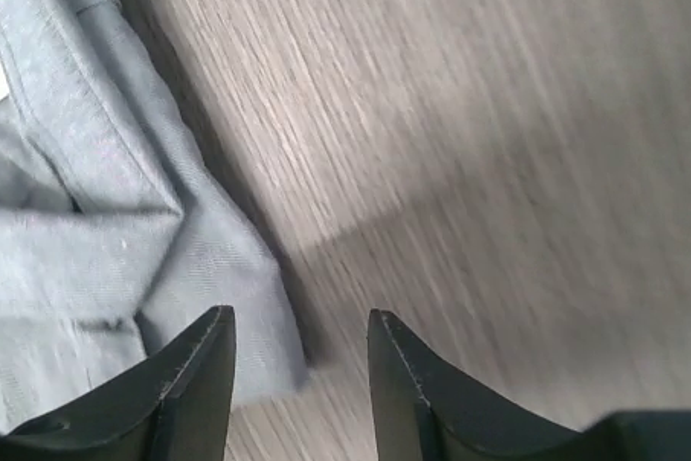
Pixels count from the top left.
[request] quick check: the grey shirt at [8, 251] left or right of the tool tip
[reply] Left
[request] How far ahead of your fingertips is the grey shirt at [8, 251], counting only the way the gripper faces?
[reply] 0.025 meters
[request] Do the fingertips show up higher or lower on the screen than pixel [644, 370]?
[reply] Higher
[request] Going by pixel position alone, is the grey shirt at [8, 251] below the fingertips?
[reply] No
